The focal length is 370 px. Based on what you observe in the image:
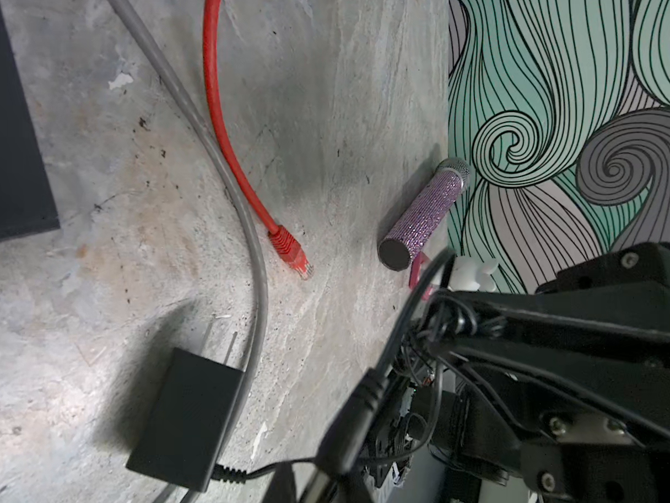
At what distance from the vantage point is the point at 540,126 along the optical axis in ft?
1.98

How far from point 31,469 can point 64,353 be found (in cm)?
4.0

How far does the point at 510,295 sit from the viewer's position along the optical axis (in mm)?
129

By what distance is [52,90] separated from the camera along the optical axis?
128mm

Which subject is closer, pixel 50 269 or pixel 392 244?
pixel 50 269

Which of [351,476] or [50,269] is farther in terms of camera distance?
[50,269]

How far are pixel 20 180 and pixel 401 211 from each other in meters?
0.38

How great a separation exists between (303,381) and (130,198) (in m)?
0.18

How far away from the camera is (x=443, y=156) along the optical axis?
1.877ft

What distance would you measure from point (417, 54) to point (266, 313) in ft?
1.19

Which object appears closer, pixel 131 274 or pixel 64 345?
pixel 64 345

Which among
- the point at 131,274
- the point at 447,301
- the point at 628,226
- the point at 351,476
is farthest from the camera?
the point at 628,226

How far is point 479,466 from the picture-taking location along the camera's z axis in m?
0.39

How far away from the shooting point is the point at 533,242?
65.1 centimetres

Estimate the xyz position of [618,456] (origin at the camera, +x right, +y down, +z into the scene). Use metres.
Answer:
(0.107, 0.073, 0.145)

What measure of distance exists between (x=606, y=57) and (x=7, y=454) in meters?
0.72

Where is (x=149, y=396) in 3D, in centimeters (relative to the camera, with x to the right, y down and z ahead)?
(-8.7, 6.3, 16.6)

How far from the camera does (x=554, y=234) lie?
63.4 cm

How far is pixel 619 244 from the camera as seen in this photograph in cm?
59.5

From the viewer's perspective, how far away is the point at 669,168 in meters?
0.55

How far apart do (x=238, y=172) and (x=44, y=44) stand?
0.306 ft

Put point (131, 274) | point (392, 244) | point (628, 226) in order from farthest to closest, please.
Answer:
point (628, 226) → point (392, 244) → point (131, 274)

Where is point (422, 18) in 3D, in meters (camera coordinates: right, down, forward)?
(0.103, -0.260, 0.460)
